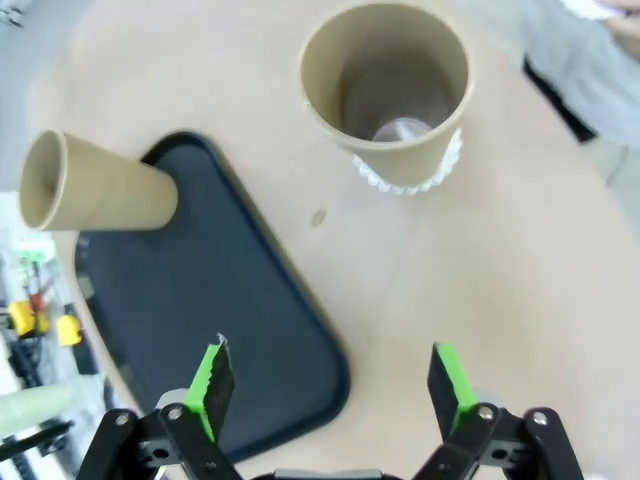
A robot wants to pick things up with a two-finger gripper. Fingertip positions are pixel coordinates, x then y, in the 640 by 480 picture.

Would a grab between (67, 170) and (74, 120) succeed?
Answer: Yes

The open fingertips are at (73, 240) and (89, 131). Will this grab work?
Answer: Yes

